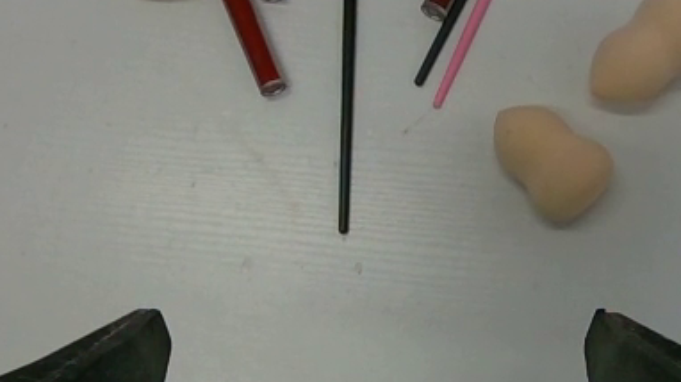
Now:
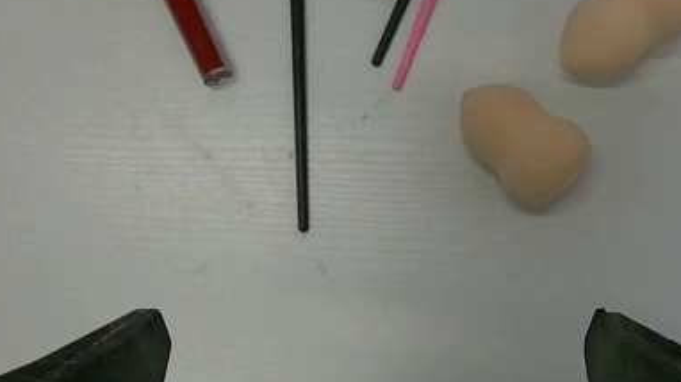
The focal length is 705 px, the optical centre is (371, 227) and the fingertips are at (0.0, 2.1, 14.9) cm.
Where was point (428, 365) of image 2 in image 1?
[453, 366]
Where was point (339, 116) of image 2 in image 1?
[382, 130]
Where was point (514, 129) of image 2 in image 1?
[543, 147]
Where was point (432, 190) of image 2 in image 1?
[464, 201]
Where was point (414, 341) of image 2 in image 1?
[441, 342]
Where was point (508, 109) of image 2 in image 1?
[539, 129]
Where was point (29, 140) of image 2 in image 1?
[98, 138]
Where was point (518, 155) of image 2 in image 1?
[546, 172]
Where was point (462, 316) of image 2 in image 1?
[487, 321]
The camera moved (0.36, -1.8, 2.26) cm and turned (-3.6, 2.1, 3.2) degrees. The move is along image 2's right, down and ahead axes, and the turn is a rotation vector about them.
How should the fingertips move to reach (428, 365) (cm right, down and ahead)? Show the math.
Match in image 1: (453, 366)
Lens distortion: small
With the camera's turn undone = (453, 366) rotated by (3.6, -2.1, -3.2) degrees = (433, 316)
Shift in y = 316 - 365 = -49 px
Pixels from centre = 316 - 227 = 89 px
Depth = (focal length * move down - pixels from centre * move ahead) / shift = (705 * (-1.8) - 89 * 2.26) / (-49) = (-1269 - 201.14) / (-49) = -1470.14 / (-49) = 30.0 cm
Right of the camera = (x - centre x) * depth / focal length = (428 - 371) * 30.0 / 705 = 2.4 cm
Down from the camera = (y - centre y) * depth / focal length = (365 - 227) * 30.0 / 705 = 5.9 cm
From the fingertips = (right, down, depth) - fingertips = (2.4, 5.9, 30.0) - (0.0, 2.1, 14.9) = (2.4, 3.8, 15.1) cm
If I closed now, would that point be between the fingertips? no
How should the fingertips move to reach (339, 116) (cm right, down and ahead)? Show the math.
Match in image 1: (382, 130)
Lens distortion: small
With the camera's turn undone = (382, 130) rotated by (3.6, -2.1, -3.2) degrees = (349, 85)
Shift in y = 85 - 116 = -31 px
Pixels from centre = 85 - 227 = -142 px
Depth = (focal length * move down - pixels from centre * move ahead) / shift = (705 * (-1.8) - (-142) * 2.26) / (-31) = (-1269 - (-320.92)) / (-31) = -948.08 / (-31) = 30.6 cm
Right of the camera = (x - centre x) * depth / focal length = (339 - 371) * 30.6 / 705 = -1.4 cm
Down from the camera = (y - centre y) * depth / focal length = (116 - 227) * 30.6 / 705 = -4.8 cm
From the fingertips = (right, down, depth) - fingertips = (-1.4, -4.8, 30.6) - (0.0, 2.1, 14.9) = (-1.4, -6.9, 15.7) cm
If I closed now, would that point be between the fingertips? no
